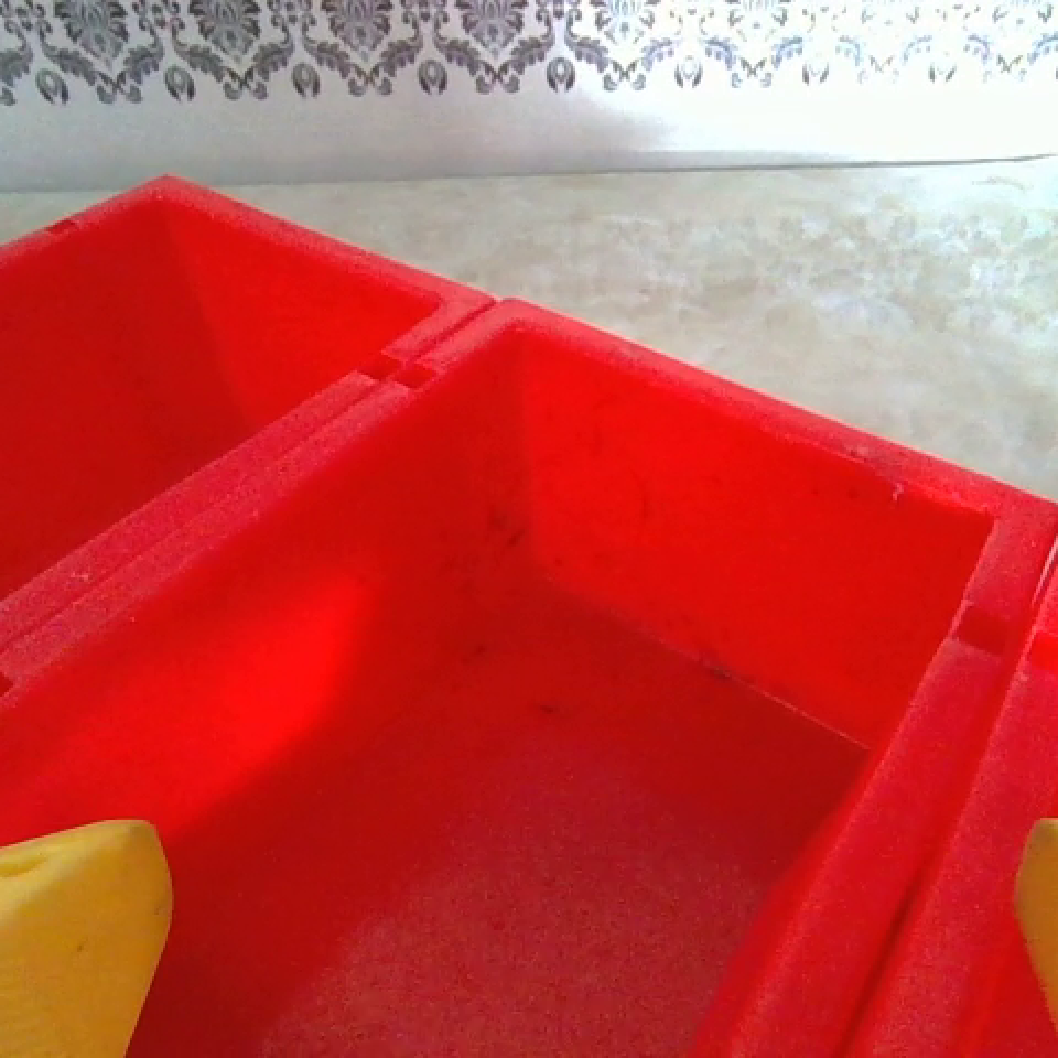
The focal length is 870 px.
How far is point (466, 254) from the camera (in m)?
0.37
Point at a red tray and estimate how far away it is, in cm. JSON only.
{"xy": [543, 717], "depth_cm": 20.3}
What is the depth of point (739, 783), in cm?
19.1
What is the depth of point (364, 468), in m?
0.16
